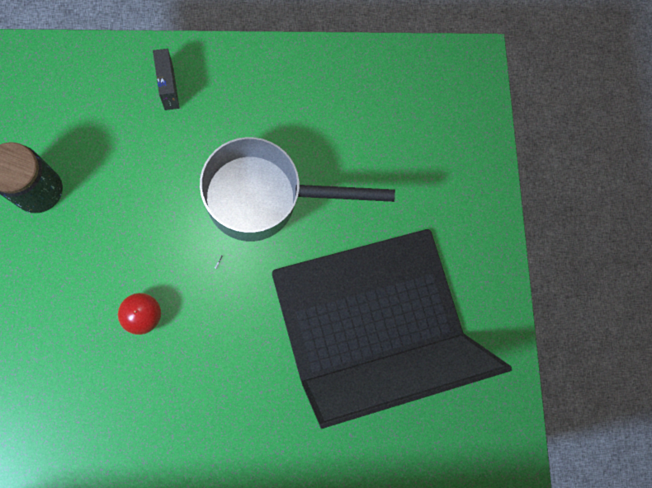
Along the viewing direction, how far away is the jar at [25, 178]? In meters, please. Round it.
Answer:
1.04 m.
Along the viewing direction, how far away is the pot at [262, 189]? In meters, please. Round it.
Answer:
1.22 m.
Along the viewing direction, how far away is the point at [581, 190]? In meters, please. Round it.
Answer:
2.00 m.
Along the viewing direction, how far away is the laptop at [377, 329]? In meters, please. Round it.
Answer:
1.18 m.
